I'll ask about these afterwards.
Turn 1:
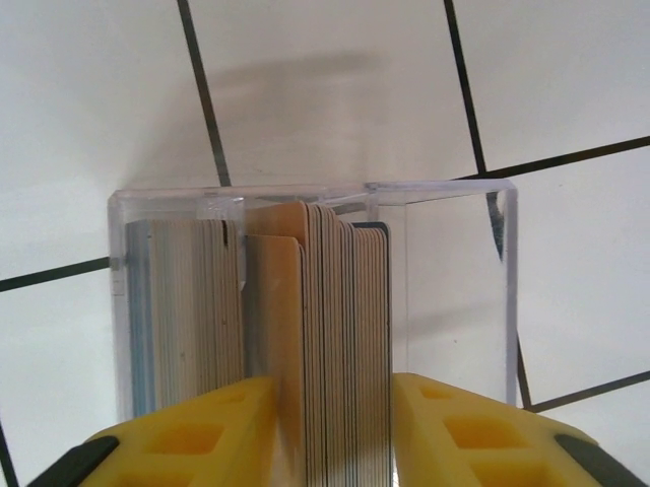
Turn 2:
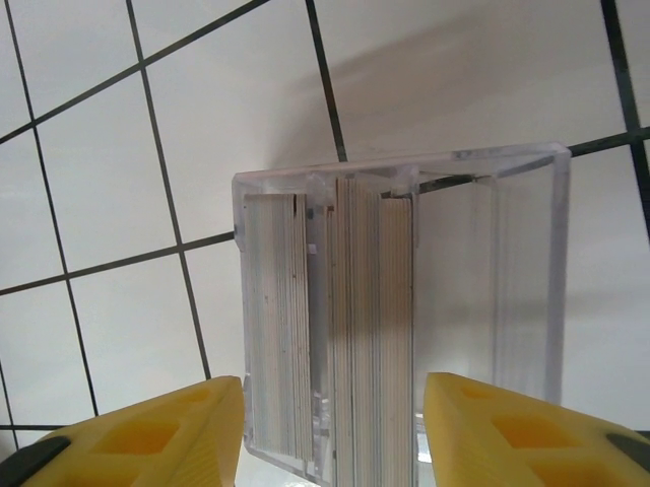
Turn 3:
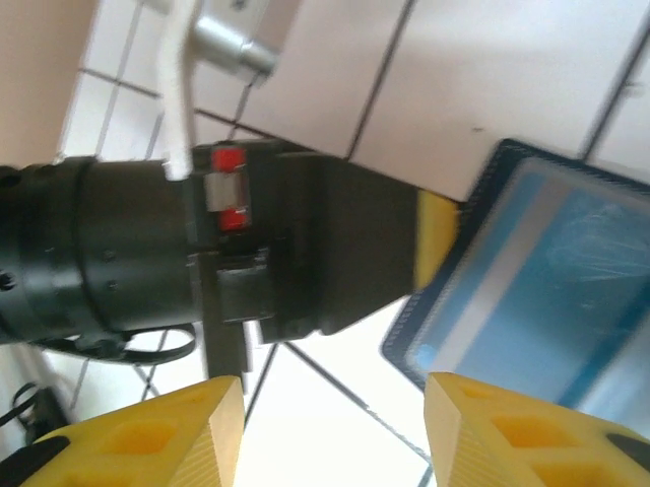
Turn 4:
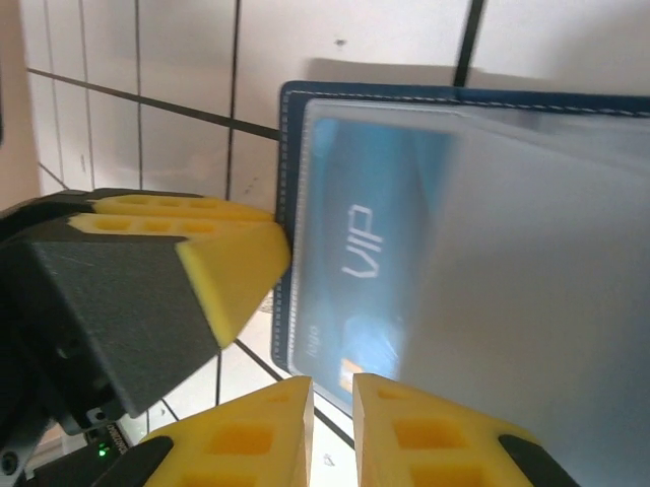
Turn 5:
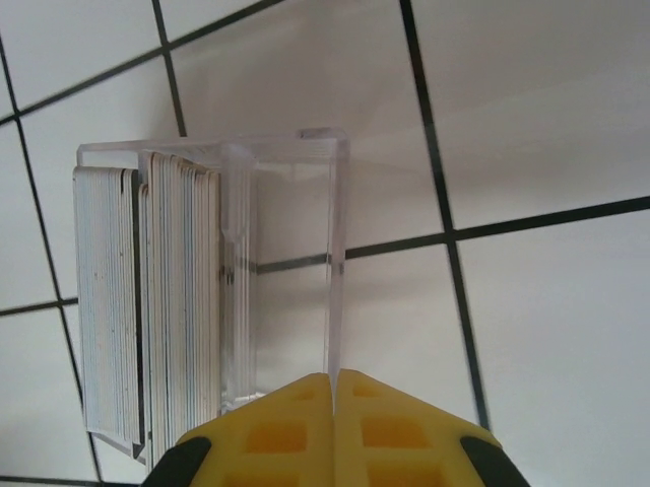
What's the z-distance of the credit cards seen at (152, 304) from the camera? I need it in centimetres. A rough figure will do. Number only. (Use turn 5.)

12

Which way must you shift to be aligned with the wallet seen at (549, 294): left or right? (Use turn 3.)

right

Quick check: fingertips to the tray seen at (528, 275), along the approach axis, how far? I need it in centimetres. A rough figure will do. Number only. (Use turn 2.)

6

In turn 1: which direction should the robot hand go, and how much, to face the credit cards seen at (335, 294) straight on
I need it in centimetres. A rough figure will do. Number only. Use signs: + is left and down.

0, -3

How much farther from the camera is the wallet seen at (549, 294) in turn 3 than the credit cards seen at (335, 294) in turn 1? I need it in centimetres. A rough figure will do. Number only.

5

